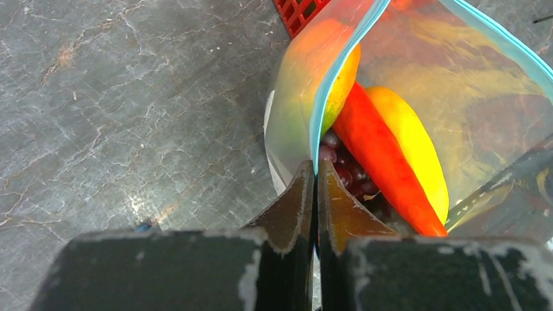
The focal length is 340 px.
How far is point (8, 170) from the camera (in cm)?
28.2
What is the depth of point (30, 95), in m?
0.294
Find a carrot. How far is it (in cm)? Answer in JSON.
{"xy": [363, 131], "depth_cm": 23.1}
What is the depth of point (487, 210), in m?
0.230
